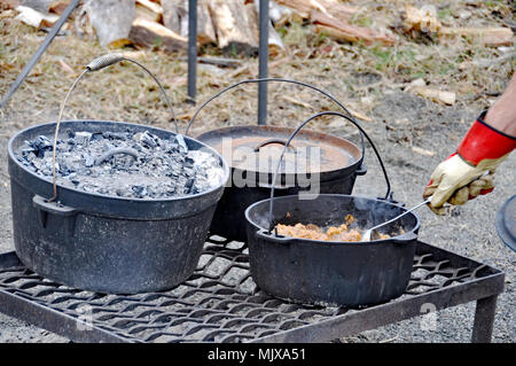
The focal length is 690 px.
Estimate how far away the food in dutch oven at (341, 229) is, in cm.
232.2
